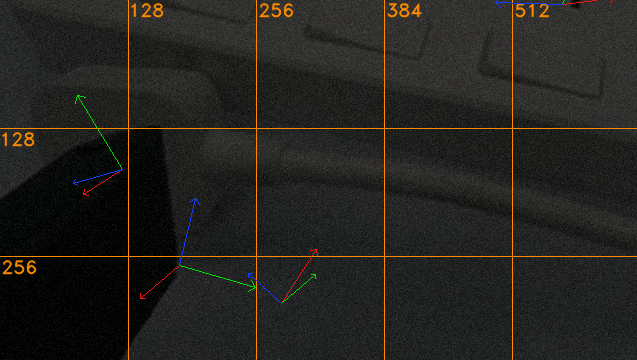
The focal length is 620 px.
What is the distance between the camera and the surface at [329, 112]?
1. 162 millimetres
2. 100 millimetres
1. 162 millimetres
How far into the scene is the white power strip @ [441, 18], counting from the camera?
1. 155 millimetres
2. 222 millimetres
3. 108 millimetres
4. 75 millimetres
1. 155 millimetres
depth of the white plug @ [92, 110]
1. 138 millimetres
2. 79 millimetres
1. 138 millimetres
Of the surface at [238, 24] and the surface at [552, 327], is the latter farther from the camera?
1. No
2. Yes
1. No
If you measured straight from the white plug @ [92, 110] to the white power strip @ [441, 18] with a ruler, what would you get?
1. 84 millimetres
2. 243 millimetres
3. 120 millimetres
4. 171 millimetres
1. 84 millimetres
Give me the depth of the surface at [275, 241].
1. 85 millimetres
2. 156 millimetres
2. 156 millimetres
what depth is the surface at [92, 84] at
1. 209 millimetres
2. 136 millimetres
2. 136 millimetres
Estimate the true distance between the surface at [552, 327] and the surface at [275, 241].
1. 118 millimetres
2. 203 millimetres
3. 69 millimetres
3. 69 millimetres
